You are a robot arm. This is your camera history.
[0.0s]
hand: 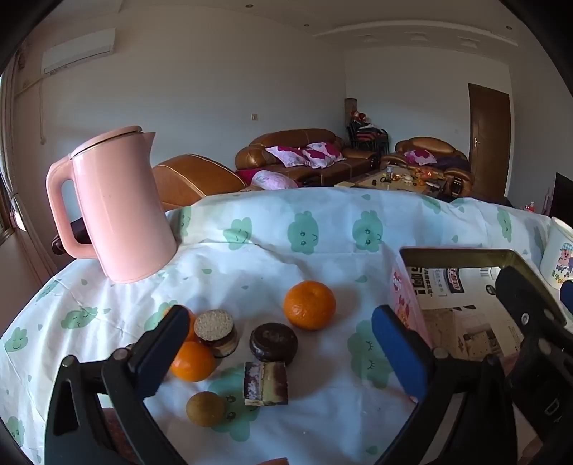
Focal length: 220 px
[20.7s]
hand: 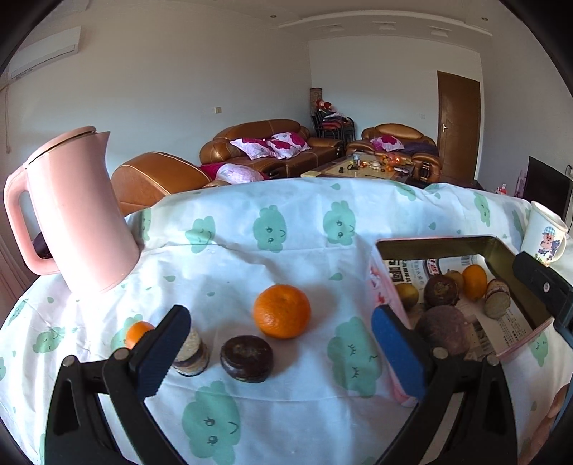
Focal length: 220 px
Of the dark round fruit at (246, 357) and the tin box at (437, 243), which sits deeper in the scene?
the tin box

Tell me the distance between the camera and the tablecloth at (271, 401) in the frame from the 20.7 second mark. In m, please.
0.124 m

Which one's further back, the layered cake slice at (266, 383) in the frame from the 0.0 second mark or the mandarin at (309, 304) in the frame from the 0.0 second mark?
the mandarin

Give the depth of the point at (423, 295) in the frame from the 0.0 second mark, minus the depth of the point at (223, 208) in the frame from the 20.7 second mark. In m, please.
-0.098 m

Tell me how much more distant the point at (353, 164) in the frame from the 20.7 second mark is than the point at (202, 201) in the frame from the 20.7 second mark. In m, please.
1.500 m

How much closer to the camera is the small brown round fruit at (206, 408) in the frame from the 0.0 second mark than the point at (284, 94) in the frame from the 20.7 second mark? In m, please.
3.065 m

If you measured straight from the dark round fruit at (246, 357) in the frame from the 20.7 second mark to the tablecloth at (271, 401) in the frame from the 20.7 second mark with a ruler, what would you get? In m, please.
0.037 m

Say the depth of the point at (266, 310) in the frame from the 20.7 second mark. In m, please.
0.162 m

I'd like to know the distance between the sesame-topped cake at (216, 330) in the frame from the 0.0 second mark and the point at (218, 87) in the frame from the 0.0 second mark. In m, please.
2.746 m

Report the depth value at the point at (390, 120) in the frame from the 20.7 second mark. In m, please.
3.274 m

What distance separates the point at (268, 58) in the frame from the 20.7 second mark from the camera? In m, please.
2.601 m

